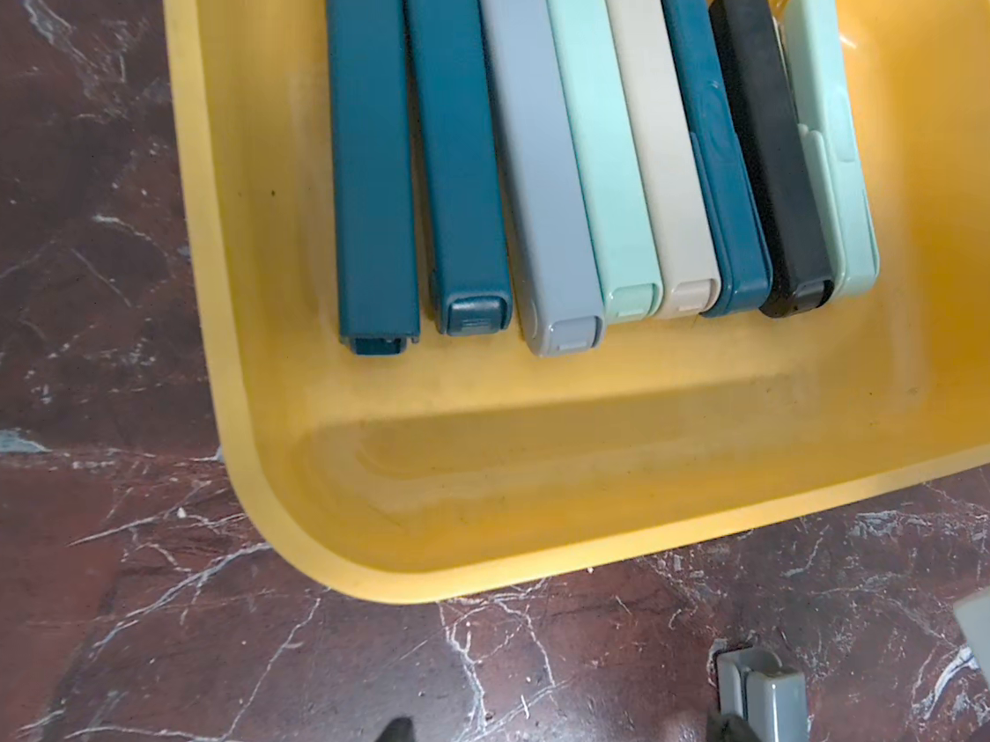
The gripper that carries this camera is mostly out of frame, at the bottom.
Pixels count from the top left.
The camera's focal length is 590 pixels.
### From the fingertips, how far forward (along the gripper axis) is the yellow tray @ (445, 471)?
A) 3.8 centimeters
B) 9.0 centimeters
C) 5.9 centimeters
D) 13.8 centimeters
D

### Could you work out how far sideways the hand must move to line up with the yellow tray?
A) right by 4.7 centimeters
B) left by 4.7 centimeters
B

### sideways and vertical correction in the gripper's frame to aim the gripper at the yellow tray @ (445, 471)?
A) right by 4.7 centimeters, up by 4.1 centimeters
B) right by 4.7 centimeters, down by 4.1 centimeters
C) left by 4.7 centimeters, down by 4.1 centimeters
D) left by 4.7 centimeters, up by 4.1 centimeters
C

